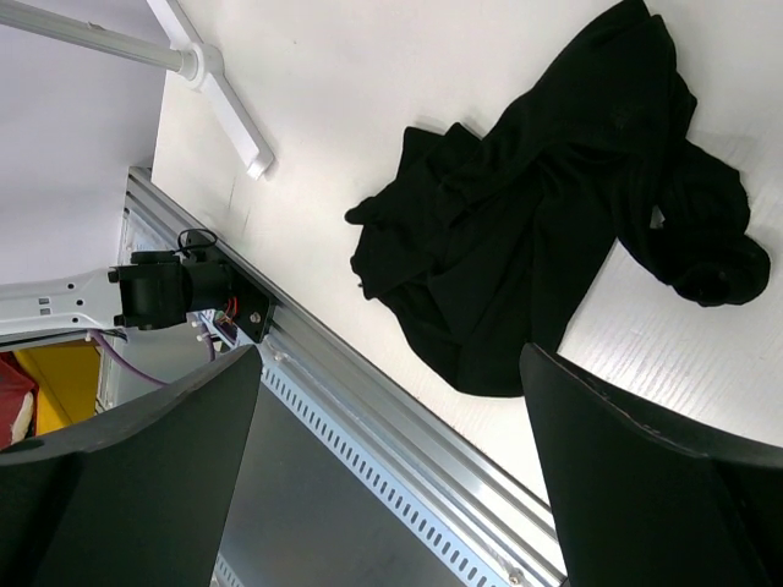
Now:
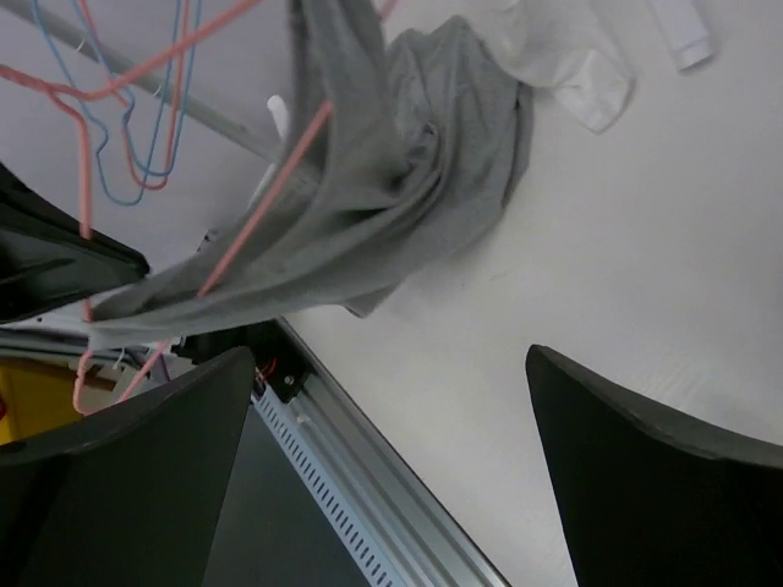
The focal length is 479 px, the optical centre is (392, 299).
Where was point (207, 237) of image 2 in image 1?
[132, 177]
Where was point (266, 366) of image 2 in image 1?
[228, 307]
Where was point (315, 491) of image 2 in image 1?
[307, 421]
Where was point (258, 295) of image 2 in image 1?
moved
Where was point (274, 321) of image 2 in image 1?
[222, 254]
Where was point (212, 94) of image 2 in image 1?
out of view
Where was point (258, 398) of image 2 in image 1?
[233, 341]
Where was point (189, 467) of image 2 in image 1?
on the gripper
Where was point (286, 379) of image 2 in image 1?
[252, 317]
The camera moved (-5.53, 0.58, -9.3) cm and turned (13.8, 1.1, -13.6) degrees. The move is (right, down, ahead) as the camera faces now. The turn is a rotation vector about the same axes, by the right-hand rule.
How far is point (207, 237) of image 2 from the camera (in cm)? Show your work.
Match in image 1: (132, 177)
Lens distortion: small
Corrected for the turn = (132, 177) rotated by (-13.8, -1.1, 13.6) degrees = (154, 237)
Shift in x = 154 - 207 = -53 px
Pixels from centre = 154 - 392 = -238 px
Depth = (focal length * move right - pixels from centre * move ahead) / shift = (479 * (-5.53) - (-238) * (-9.3)) / (-53) = (-2648.87 - 2213.4) / (-53) = -4862.27 / (-53) = 91.7 cm
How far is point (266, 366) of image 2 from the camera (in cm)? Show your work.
Match in image 1: (228, 307)
Lens distortion: small
Corrected for the turn = (228, 307) rotated by (-13.8, -1.1, 13.6) degrees = (203, 383)
Shift in x = 203 - 266 = -63 px
Pixels from centre = 203 - 392 = -189 px
Depth = (focal length * move right - pixels from centre * move ahead) / shift = (479 * (-5.53) - (-189) * (-9.3)) / (-63) = (-2648.87 - 1757.7) / (-63) = -4406.57 / (-63) = 69.9 cm
